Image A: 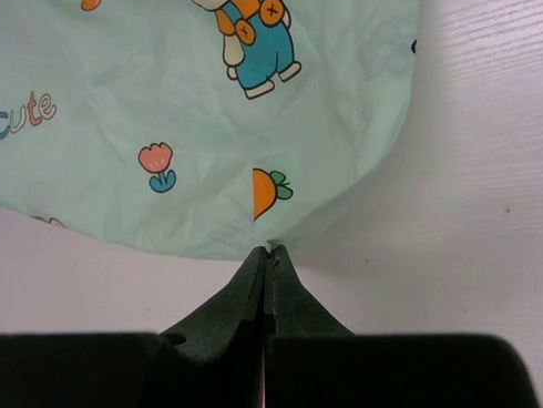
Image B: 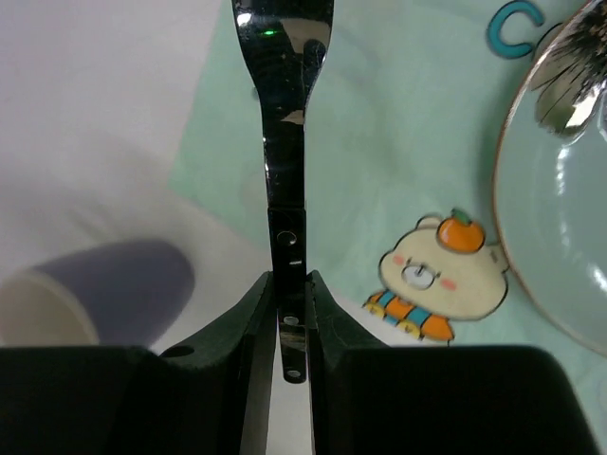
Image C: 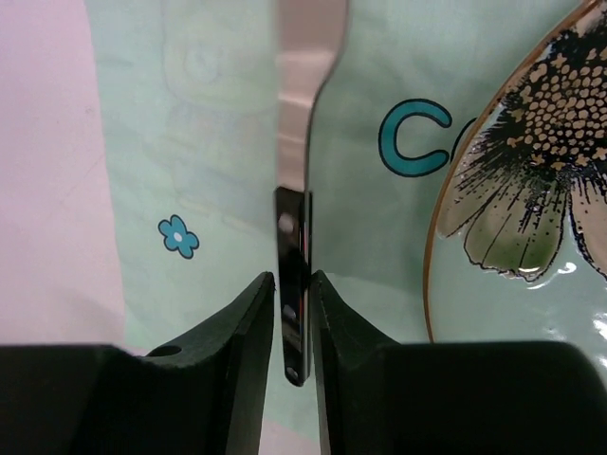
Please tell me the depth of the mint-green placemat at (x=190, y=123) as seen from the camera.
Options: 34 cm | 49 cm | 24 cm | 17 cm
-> 17 cm
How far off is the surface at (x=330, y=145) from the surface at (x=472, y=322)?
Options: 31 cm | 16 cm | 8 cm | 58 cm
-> 8 cm
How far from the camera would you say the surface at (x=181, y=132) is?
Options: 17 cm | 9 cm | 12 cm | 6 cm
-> 17 cm
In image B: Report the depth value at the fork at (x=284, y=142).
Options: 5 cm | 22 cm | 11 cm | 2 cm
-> 11 cm
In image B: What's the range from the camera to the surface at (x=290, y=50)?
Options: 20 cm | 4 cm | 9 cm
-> 9 cm
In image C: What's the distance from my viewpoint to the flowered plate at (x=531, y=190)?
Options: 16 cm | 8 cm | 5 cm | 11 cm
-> 11 cm
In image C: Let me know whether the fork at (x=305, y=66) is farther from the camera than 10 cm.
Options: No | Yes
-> Yes
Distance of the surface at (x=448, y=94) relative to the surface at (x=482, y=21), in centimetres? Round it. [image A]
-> 4 cm
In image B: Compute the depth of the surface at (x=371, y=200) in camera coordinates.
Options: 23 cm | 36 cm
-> 23 cm
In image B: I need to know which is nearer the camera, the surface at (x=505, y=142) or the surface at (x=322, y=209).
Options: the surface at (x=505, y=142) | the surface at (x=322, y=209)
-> the surface at (x=505, y=142)
